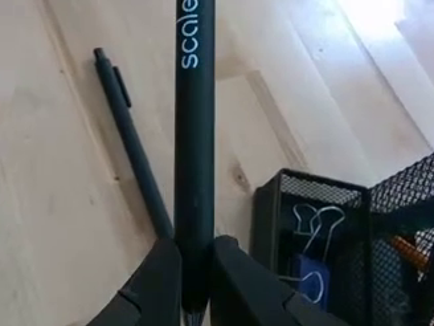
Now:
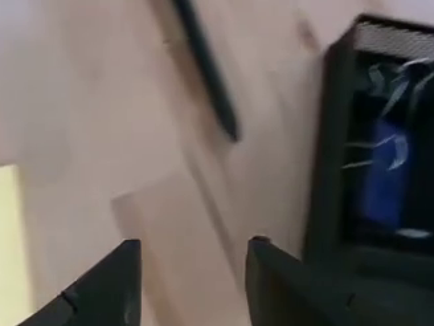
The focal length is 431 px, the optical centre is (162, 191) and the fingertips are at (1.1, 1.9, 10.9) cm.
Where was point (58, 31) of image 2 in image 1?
[17, 163]
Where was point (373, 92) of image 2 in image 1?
[296, 229]
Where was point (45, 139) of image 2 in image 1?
out of view
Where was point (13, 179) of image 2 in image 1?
out of view
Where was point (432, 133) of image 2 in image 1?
[345, 267]
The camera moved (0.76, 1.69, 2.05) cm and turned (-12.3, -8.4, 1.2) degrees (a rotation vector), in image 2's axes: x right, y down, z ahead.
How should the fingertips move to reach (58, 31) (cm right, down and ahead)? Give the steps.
In image 1: (17, 163)
Lens distortion: small
Corrected for the turn = (17, 163) rotated by (12.3, 8.4, -1.2) degrees = (79, 73)
Shift in y = 73 - 31 = 42 px
Pixels from centre = 73 - 191 = -118 px
Depth = (focal length · move down - pixels from centre · move ahead) / shift = (431 · 1.69 - (-118) · 2.05) / 42 = (728.39 - (-241.9)) / 42 = 970.29 / 42 = 23.1 cm
Right of the camera = (x - centre x) · depth / focal length = (58 - 162) · 23.1 / 431 = -5.6 cm
Down from the camera = (y - centre y) · depth / focal length = (31 - 191) · 23.1 / 431 = -8.6 cm
Offset = (right, down, depth) - fingertips = (-5.6, -8.6, 23.1) - (1.1, 1.9, 10.9) = (-6.7, -10.5, 12.2) cm
Between the fingers? no
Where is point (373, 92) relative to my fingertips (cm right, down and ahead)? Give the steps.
In image 1: (296, 229)
Lens distortion: small
Corrected for the turn = (296, 229) rotated by (12.3, 8.4, -1.2) degrees = (370, 132)
Shift in y = 132 - 92 = 40 px
Pixels from centre = 132 - 191 = -59 px
Depth = (focal length · move down - pixels from centre · move ahead) / shift = (431 · 1.69 - (-59) · 2.05) / 40 = (728.39 - (-120.95)) / 40 = 849.34 / 40 = 21.2 cm
Right of the camera = (x - centre x) · depth / focal length = (373 - 162) · 21.2 / 431 = 10.4 cm
Down from the camera = (y - centre y) · depth / focal length = (92 - 191) · 21.2 / 431 = -4.9 cm
Offset = (right, down, depth) - fingertips = (10.4, -4.9, 21.2) - (1.1, 1.9, 10.9) = (9.3, -6.8, 10.3) cm
Between the fingers? no
